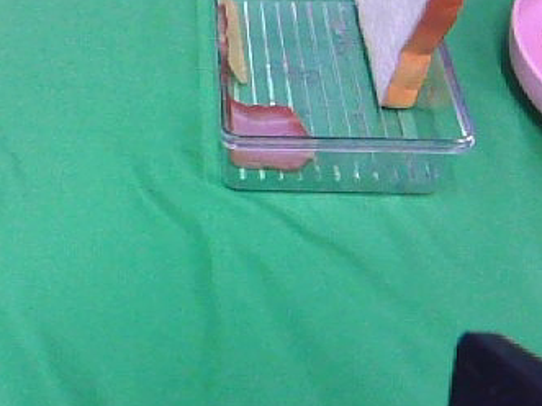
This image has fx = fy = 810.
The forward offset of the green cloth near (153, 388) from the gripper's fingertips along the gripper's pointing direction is 22.2 centimetres.
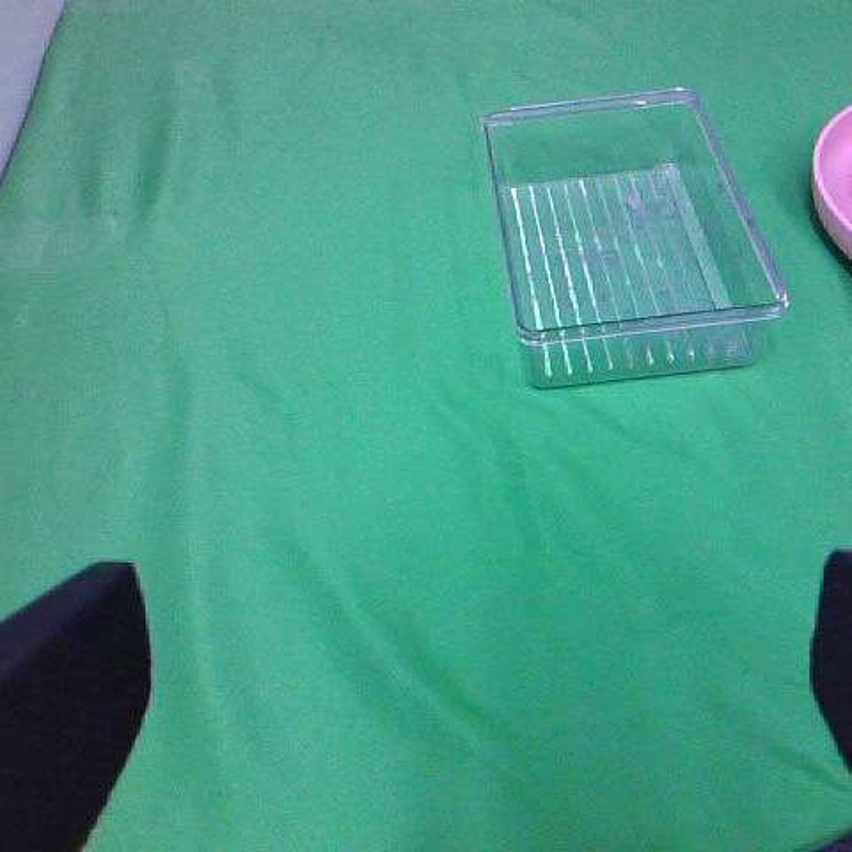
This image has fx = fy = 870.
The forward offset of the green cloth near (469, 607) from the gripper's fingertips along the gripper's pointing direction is 22.6 centimetres.
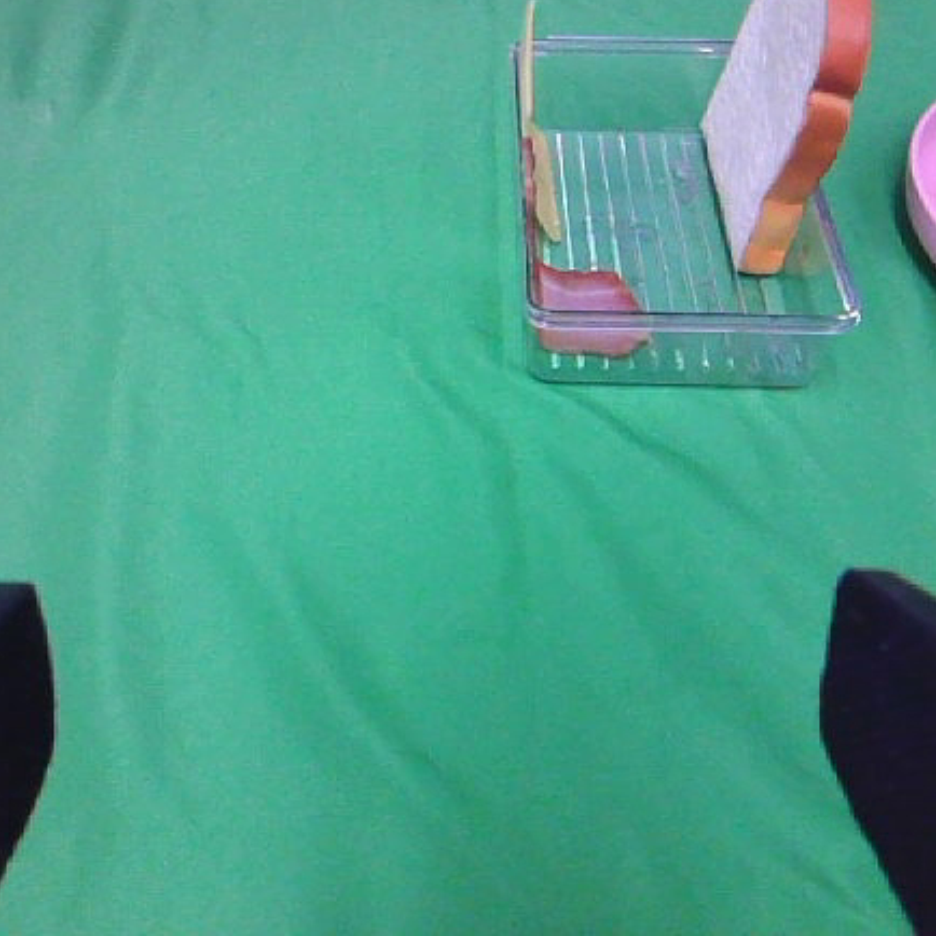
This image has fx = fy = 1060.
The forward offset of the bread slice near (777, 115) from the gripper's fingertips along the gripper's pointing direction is 36.9 centimetres.
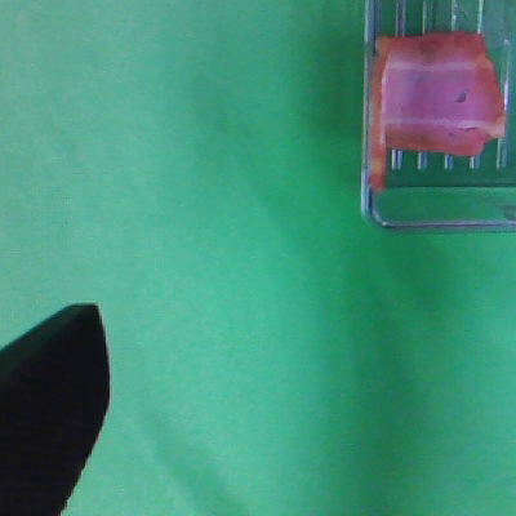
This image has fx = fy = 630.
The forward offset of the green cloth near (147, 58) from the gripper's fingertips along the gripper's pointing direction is 15.4 centimetres.
